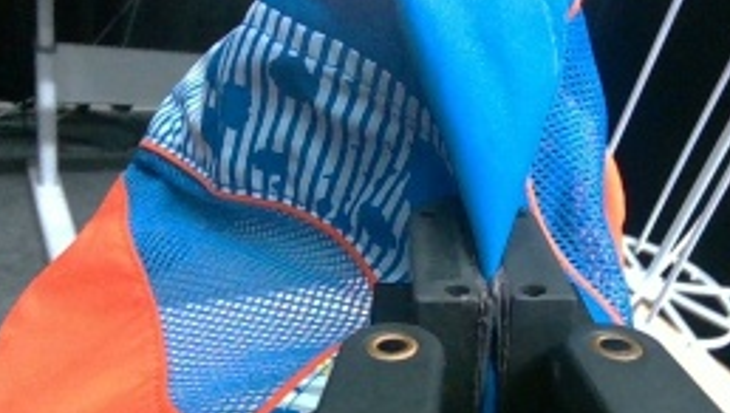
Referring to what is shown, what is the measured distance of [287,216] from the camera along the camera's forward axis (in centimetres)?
14.3

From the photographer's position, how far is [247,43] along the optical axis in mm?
138

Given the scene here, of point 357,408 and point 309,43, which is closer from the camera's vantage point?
point 357,408

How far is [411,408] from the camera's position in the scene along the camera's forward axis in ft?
0.20

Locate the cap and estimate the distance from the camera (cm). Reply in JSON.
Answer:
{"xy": [278, 241], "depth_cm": 14.3}

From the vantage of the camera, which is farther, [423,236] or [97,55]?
[97,55]

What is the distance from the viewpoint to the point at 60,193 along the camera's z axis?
1650 mm

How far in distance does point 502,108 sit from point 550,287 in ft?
0.11

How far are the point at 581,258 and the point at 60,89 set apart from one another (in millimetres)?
1681

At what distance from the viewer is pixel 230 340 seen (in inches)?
5.10

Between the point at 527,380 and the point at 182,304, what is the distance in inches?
3.29

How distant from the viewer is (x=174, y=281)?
14.0 centimetres

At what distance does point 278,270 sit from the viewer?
0.459 feet

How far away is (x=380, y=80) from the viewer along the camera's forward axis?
4.86 inches

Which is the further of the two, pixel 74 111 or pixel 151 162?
pixel 74 111

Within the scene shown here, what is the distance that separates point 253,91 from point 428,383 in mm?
92

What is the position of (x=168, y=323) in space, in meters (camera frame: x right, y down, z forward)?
(-0.042, 0.025, 0.134)

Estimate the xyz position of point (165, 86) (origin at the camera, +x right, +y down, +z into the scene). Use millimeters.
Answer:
(-530, -320, 1700)
